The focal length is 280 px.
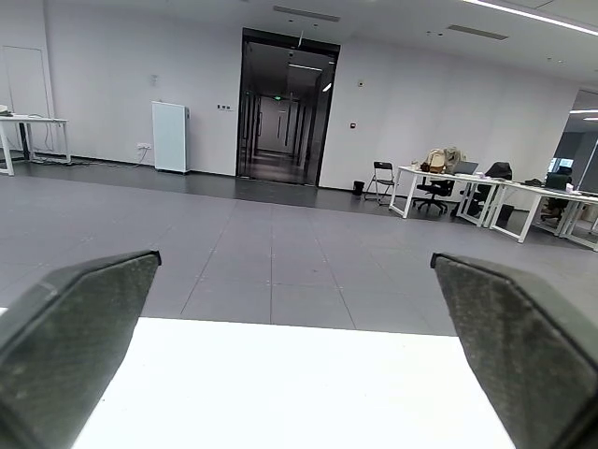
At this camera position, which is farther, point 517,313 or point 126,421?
point 126,421

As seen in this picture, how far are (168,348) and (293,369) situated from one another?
5.99 inches

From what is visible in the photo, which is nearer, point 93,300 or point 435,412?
point 93,300

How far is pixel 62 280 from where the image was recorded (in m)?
0.060

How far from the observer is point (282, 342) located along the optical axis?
14.75 inches

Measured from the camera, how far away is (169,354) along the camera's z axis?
332mm

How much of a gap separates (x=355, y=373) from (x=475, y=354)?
0.299 metres

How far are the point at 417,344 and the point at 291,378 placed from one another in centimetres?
19.9

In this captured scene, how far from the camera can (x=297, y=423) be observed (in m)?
0.274

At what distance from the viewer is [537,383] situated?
0.180 ft

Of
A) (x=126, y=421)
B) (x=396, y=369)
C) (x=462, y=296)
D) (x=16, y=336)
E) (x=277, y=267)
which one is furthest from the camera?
(x=277, y=267)

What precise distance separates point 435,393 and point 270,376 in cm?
19.3

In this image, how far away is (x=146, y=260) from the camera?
0.289 ft

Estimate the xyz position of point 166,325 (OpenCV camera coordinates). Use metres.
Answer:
(-0.173, 0.113, 0.376)

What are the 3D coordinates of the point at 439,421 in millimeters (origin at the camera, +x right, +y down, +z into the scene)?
(148, 188, 295)

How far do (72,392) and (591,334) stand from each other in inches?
3.94

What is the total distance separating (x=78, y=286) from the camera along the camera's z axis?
0.061m

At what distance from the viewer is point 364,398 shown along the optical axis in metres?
0.310

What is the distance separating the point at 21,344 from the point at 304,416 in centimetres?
28.6

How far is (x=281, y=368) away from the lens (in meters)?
0.335

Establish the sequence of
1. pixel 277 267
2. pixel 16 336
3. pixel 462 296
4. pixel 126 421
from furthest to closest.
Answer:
1. pixel 277 267
2. pixel 126 421
3. pixel 462 296
4. pixel 16 336

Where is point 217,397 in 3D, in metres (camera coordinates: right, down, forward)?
(-0.081, 0.159, 0.289)

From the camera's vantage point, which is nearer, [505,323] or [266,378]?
[505,323]
